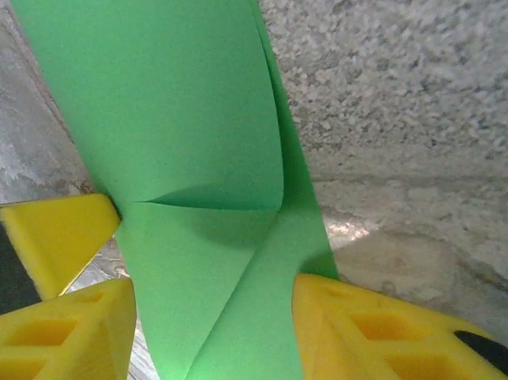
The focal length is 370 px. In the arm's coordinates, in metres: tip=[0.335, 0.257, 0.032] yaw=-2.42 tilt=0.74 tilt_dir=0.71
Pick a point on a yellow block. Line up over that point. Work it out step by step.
Yellow block: pixel (55, 235)
Spot straight below the gripper: (250, 263)
Error right in the picture ≈ -0.061 m
Error up in the picture ≈ -0.004 m
Picture right, in the arm's axes = (cos(yaw), sin(yaw)) = (cos(-2.42), sin(-2.42)) = (-0.751, -0.661)
Picture up, in the arm's axes = (-sin(yaw), cos(yaw)) = (0.661, -0.751)
Move = error right × picture right + error up × picture up = -0.061 × (-0.751, -0.661) + (-0.004) × (0.661, -0.751) = (0.043, 0.043) m
Target = tip + move = (0.335, 0.257) + (0.043, 0.043) = (0.378, 0.300) m
Distance to move = √(0.043² + 0.043²) = 0.061 m
Lined up before the move (within 0.02 m)? 0.061 ≥ 0.02, so no
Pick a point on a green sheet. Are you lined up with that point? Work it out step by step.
Green sheet: pixel (141, 21)
Spot straight below the gripper: (250, 263)
Error right in the picture ≈ -0.036 m
Error up in the picture ≈ 0.064 m
Picture right, in the arm's axes = (cos(yaw), sin(yaw)) = (cos(-2.42), sin(-2.42)) = (-0.751, -0.661)
Picture up, in the arm's axes = (-sin(yaw), cos(yaw)) = (0.661, -0.751)
Move = error right × picture right + error up × picture up = -0.036 × (-0.751, -0.661) + 0.064 × (0.661, -0.751) = (0.069, -0.024) m
Target = tip + move = (0.335, 0.257) + (0.069, -0.024) = (0.404, 0.233) m
Distance to move = √(0.069² + (-0.024)²) = 0.073 m
Lined up (within 0.02 m)? 0.073 ≥ 0.02, so no
